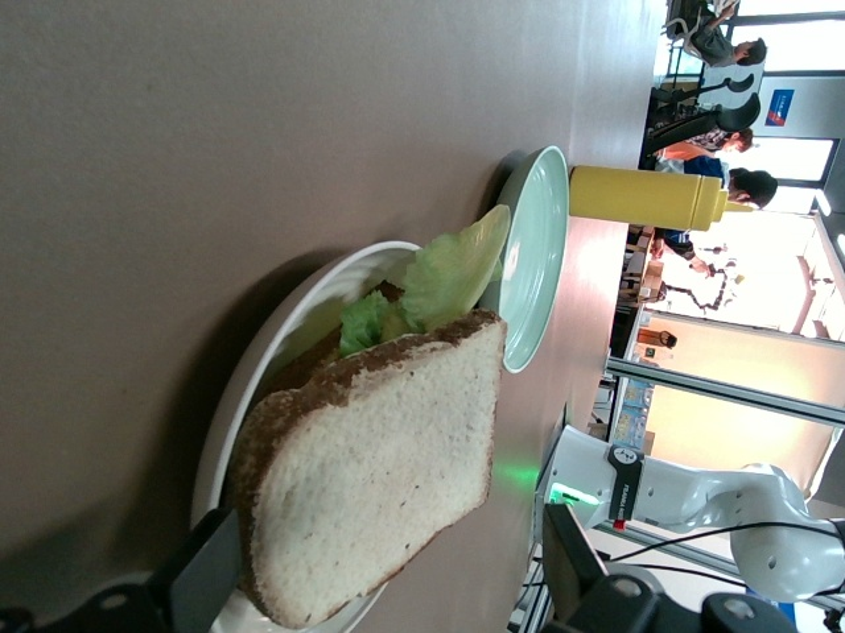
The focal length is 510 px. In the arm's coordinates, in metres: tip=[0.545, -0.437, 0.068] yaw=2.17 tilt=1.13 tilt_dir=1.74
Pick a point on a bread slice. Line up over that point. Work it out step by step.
Bread slice: pixel (353, 464)
Where the gripper would land: (313, 482)
Error right in the picture ≈ 0.017 m
Error up in the picture ≈ -0.004 m
Picture right, in the arm's axes = (cos(yaw), sin(yaw)) = (cos(2.17), sin(2.17)) = (-0.564, 0.826)
Picture up, in the arm's axes = (-sin(yaw), cos(yaw)) = (-0.826, -0.564)
Move = error right × picture right + error up × picture up = 0.017 × (-0.564, 0.826) + (-0.004) × (-0.826, -0.564) = (-0.006, 0.016) m
Goal = tip + move = (0.545, -0.437) + (-0.006, 0.016) = (0.539, -0.421) m
Length of the move = √((-0.006)² + 0.016²) = 0.017 m
Already lined up (within 0.02 m)? 0.017 < 0.02, so yes
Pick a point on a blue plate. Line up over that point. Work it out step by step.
Blue plate: pixel (511, 293)
Where the gripper would land: (313, 482)
Error right in the picture ≈ 0.328 m
Error up in the picture ≈ -0.066 m, after correcting for the viewing angle (in raw pixels, the point is above the landing spot)
Picture right, in the arm's axes = (cos(yaw), sin(yaw)) = (cos(2.17), sin(2.17)) = (-0.564, 0.826)
Picture up, in the arm's axes = (-sin(yaw), cos(yaw)) = (-0.826, -0.564)
Move = error right × picture right + error up × picture up = 0.328 × (-0.564, 0.826) + (-0.066) × (-0.826, -0.564) = (-0.130, 0.308) m
Goal = tip + move = (0.545, -0.437) + (-0.130, 0.308) = (0.415, -0.129) m
Length of the move = √((-0.130)² + 0.308²) = 0.334 m
Already lined up (within 0.02 m)? 0.334 ≥ 0.02, so no
